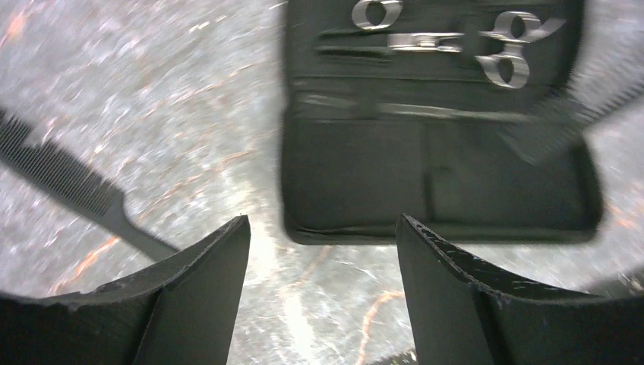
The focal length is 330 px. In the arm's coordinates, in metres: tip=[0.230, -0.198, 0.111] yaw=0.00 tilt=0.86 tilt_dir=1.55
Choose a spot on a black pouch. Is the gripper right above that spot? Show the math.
Black pouch: pixel (394, 148)
Going straight down, the gripper lands at: (321, 209)
Offset right in the image ≈ 0.053 m
Offset up in the image ≈ 0.042 m
Image right, in the arm's axes = (cos(yaw), sin(yaw)) = (cos(0.00), sin(0.00)) = (1.000, 0.000)
Image up, in the arm's axes = (-sin(yaw), cos(yaw)) = (0.000, 1.000)
Move = offset right * image right + offset up * image up = 0.053 * (1.000, 0.000) + 0.042 * (0.000, 1.000) = (0.053, 0.042) m
New position = tip + move = (0.230, -0.198) + (0.053, 0.042) = (0.283, -0.156) m
Distance to move = sqrt(0.053^2 + 0.042^2) = 0.068 m
Lined up (within 0.02 m)? 0.068 >= 0.02, so no
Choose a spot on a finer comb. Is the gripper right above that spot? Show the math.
Finer comb: pixel (41, 163)
Going straight down, the gripper lands at: (321, 209)
Offset right in the image ≈ -0.208 m
Offset up in the image ≈ 0.033 m
Image right, in the arm's axes = (cos(yaw), sin(yaw)) = (cos(0.00), sin(0.00)) = (1.000, 0.000)
Image up, in the arm's axes = (-sin(yaw), cos(yaw)) = (0.000, 1.000)
Move = offset right * image right + offset up * image up = -0.208 * (1.000, 0.000) + 0.033 * (0.000, 1.000) = (-0.208, 0.033) m
New position = tip + move = (0.230, -0.198) + (-0.208, 0.033) = (0.022, -0.165) m
Distance to move = sqrt((-0.208)^2 + 0.033^2) = 0.211 m
Lined up (within 0.02 m)? 0.211 >= 0.02, so no
